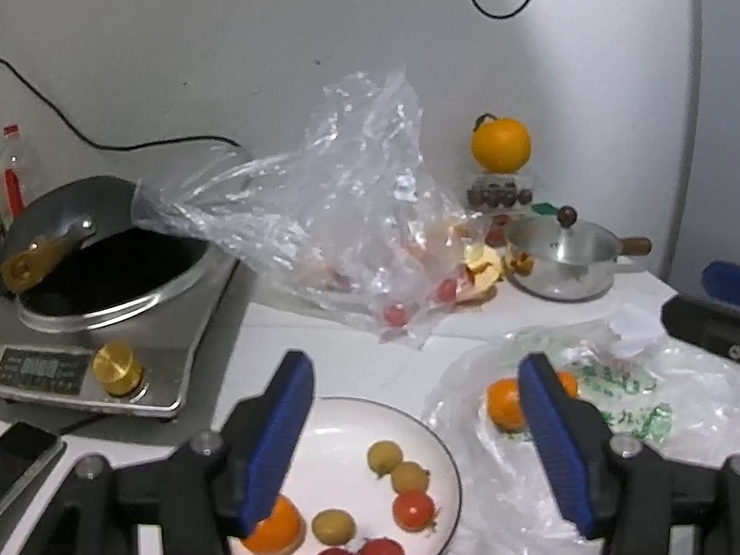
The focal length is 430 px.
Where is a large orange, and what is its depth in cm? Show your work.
Position in the image: (502, 143)
Edges: (471, 140), (530, 151)
Span in pixels = sqrt((530 - 471)**2 + (151 - 140)**2) = 60 px
True span ~ 9.4 cm
Distance = focal length * true span / span in pixels = 430 * 9.4 / 60 = 67.4 cm
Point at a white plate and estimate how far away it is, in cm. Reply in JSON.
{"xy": [328, 474], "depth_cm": 28.2}
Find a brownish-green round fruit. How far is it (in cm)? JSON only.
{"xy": [409, 478], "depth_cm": 25.9}
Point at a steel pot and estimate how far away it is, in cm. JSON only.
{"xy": [559, 259], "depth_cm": 50.2}
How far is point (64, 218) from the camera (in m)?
0.38
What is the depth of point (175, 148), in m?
0.62
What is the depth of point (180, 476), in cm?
6.4
